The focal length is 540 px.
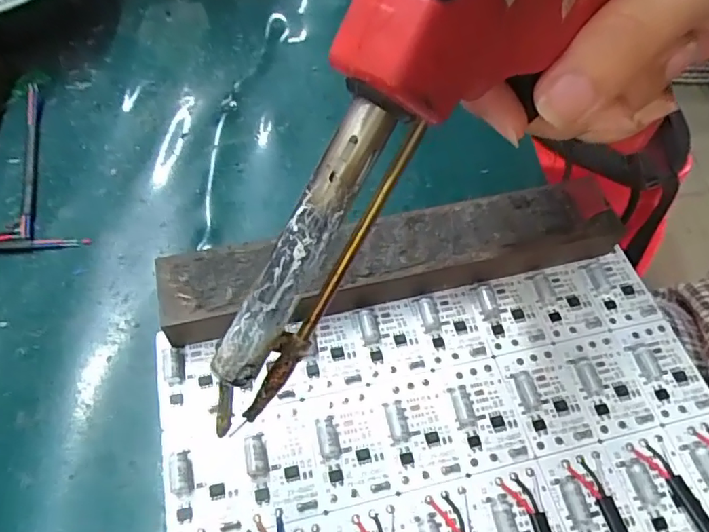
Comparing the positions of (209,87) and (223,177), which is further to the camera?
(209,87)

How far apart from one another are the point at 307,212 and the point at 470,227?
0.11 metres

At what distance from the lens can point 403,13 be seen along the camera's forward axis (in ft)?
0.39

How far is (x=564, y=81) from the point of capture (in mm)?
153

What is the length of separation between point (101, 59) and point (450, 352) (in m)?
0.26

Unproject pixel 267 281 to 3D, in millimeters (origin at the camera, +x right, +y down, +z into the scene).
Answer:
(-23, 4, 144)

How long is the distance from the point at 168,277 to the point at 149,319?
24mm

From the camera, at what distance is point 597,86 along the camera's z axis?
6.01 inches

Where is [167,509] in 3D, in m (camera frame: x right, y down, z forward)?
(-0.062, 0.081, 0.180)

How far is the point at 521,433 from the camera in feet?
0.65

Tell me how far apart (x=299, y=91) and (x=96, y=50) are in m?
0.12

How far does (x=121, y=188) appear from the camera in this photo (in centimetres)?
25.7

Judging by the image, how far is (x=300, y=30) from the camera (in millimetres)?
330

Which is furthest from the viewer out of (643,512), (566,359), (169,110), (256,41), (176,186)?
(256,41)

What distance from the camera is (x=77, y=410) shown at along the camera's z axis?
19.9 cm

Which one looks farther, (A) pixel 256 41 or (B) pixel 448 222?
(A) pixel 256 41

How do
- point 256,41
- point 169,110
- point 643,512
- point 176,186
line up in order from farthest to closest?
1. point 256,41
2. point 169,110
3. point 176,186
4. point 643,512

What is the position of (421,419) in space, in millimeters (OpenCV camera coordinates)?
(25, 57, 200)

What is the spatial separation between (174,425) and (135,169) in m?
0.13

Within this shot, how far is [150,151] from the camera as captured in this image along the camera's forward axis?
0.884 ft

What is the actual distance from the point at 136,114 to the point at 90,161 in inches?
1.46

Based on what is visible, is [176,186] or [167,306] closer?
[167,306]

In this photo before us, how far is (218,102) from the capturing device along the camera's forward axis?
290 millimetres
